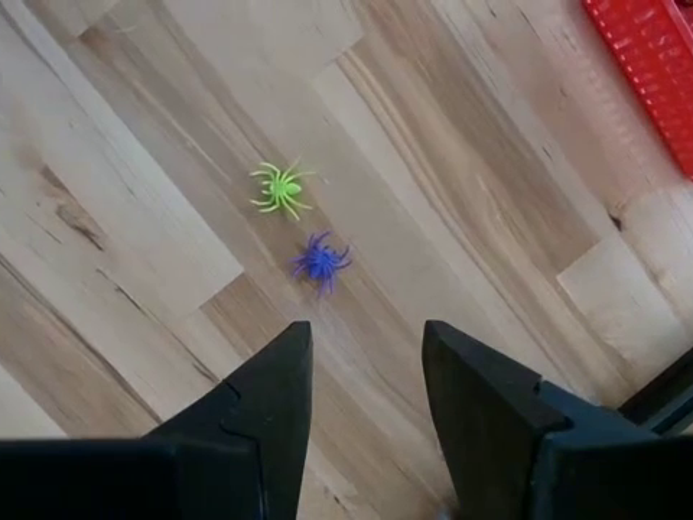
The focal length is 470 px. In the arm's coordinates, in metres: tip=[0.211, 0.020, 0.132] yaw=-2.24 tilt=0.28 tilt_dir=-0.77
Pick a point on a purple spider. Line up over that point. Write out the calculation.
Purple spider: pixel (324, 260)
Going straight down, the gripper lands at: (341, 272)
Gap right in the image ≈ -0.009 m
Gap up in the image ≈ 0.007 m
Image right, in the arm's axes = (cos(yaw), sin(yaw)) = (cos(-2.24), sin(-2.24)) = (-0.620, -0.784)
Image up, in the arm's axes = (-sin(yaw), cos(yaw)) = (0.784, -0.620)
Move = gap right × image right + gap up × image up = -0.009 × (-0.620, -0.784) + 0.007 × (0.784, -0.620) = (0.011, 0.003) m
Goal = tip + move = (0.211, 0.020) + (0.011, 0.003) = (0.222, 0.023) m
Distance to move = √(0.011² + 0.003²) = 0.011 m
Already lined up (within 0.02 m)? 0.011 < 0.02, so yes
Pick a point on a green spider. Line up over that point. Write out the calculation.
Green spider: pixel (282, 187)
Going straight down, the gripper lands at: (341, 272)
Gap right in the image ≈ -0.031 m
Gap up in the image ≈ 0.046 m
Image right, in the arm's axes = (cos(yaw), sin(yaw)) = (cos(-2.24), sin(-2.24)) = (-0.620, -0.784)
Image up, in the arm's axes = (-sin(yaw), cos(yaw)) = (0.784, -0.620)
Move = gap right × image right + gap up × image up = -0.031 × (-0.620, -0.784) + 0.046 × (0.784, -0.620) = (0.055, -0.004) m
Goal = tip + move = (0.211, 0.020) + (0.055, -0.004) = (0.266, 0.016) m
Distance to move = √(0.055² + (-0.004)²) = 0.055 m
Already lined up (within 0.02 m)? 0.055 ≥ 0.02, so no
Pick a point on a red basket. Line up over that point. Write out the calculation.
Red basket: pixel (666, 38)
Going straight down, the gripper lands at: (341, 272)
Gap right in the image ≈ 0.147 m
Gap up in the image ≈ 0.112 m
Image right, in the arm's axes = (cos(yaw), sin(yaw)) = (cos(-2.24), sin(-2.24)) = (-0.620, -0.784)
Image up, in the arm's axes = (-sin(yaw), cos(yaw)) = (0.784, -0.620)
Move = gap right × image right + gap up × image up = 0.147 × (-0.620, -0.784) + 0.112 × (0.784, -0.620) = (-0.003, -0.185) m
Goal = tip + move = (0.211, 0.020) + (-0.003, -0.185) = (0.208, -0.165) m
Distance to move = √((-0.003)² + (-0.185)²) = 0.185 m
Already lined up (within 0.02 m)? 0.185 ≥ 0.02, so no
